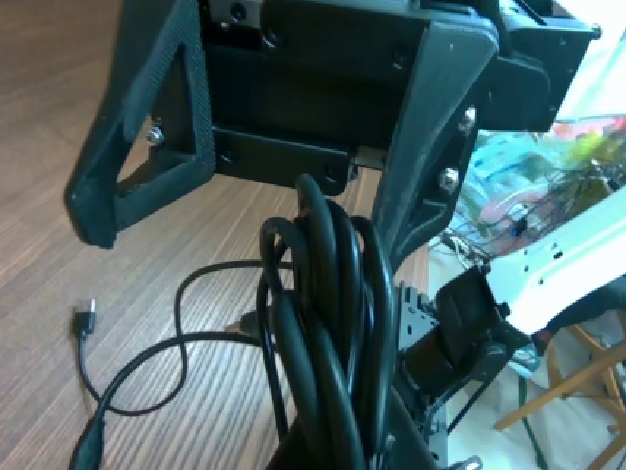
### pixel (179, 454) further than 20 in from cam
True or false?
false

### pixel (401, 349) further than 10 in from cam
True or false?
true

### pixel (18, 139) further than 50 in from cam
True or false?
false

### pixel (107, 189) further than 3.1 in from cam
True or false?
true

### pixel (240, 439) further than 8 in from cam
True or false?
true

